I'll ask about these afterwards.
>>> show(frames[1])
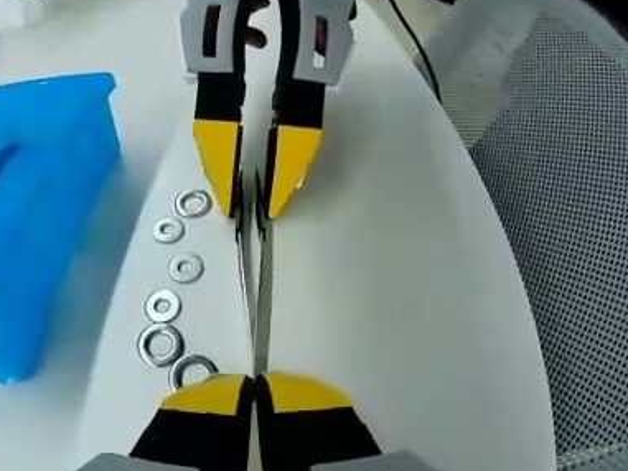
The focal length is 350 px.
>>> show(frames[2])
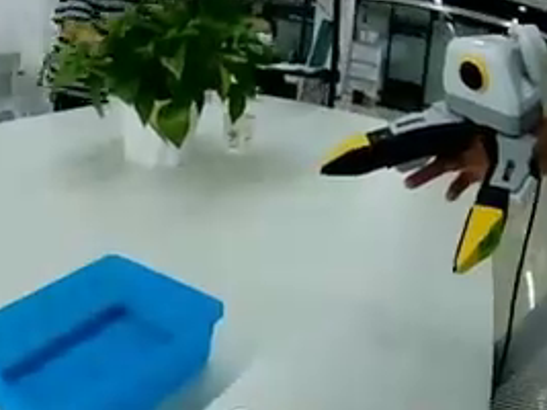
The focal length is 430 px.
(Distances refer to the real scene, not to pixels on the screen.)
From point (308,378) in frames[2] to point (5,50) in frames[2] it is 359.2cm.
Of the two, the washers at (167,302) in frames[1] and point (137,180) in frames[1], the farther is point (137,180) in frames[1].
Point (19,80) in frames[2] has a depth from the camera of 233.1cm.
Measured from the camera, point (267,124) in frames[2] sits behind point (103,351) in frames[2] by 99.5cm.
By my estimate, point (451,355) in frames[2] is 38.6cm from the camera.
